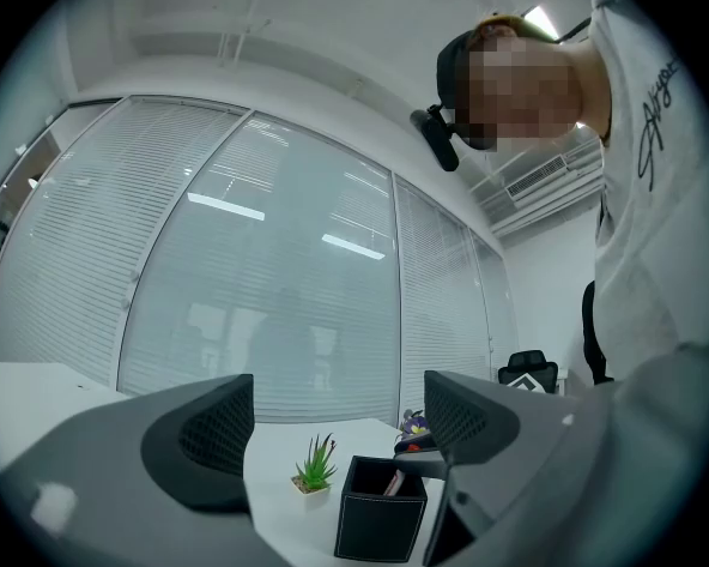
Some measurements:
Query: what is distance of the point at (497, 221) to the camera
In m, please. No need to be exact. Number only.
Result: 2.45
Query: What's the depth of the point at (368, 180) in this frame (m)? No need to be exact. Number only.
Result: 1.09
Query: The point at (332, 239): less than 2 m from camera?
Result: yes
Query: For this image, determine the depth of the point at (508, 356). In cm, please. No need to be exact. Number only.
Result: 155
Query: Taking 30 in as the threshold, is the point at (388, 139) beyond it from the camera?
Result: yes
